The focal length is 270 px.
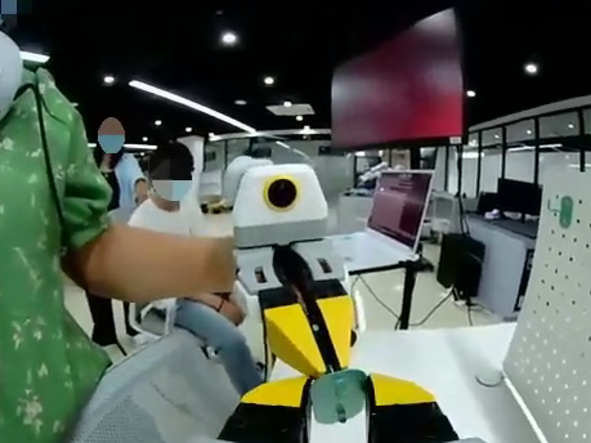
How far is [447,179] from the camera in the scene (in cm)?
497.3

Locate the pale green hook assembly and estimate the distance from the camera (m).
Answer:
(339, 395), 0.100 m

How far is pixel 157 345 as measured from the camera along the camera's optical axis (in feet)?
0.884

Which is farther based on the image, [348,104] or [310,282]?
[348,104]

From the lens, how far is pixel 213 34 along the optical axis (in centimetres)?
247.8

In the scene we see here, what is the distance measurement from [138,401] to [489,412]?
480 mm

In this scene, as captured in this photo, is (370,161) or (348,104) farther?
(370,161)

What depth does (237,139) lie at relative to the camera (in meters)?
5.525

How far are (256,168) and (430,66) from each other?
1.822 feet

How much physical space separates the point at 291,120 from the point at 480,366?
582.2cm

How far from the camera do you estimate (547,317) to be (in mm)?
239

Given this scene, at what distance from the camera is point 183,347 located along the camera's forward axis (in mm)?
294

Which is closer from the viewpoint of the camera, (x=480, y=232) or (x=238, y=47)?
(x=480, y=232)

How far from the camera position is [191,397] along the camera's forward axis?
268 mm

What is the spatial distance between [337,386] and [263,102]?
18.064ft

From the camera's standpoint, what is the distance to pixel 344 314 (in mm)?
137

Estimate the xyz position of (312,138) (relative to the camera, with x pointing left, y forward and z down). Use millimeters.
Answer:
(-316, 5603, -1770)

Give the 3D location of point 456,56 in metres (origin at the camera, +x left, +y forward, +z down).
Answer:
(-0.323, 0.431, -0.373)
